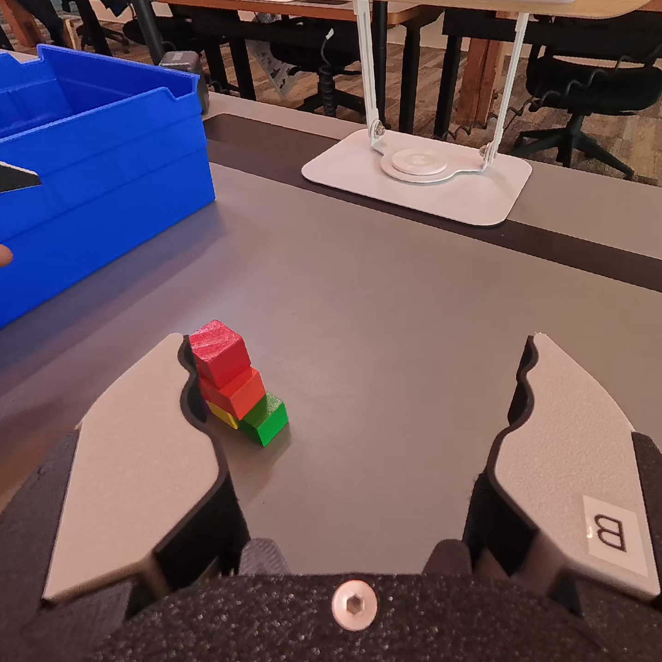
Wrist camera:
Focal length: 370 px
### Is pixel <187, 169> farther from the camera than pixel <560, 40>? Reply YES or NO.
NO

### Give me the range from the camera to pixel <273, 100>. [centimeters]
291.2 cm

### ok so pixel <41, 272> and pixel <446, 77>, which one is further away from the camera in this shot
Pixel <446, 77>

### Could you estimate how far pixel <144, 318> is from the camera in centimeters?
27.7 cm

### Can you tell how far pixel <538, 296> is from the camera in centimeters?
27.0 cm

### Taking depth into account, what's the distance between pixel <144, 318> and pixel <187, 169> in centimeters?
15.0 cm

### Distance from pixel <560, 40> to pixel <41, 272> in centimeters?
165.7 cm

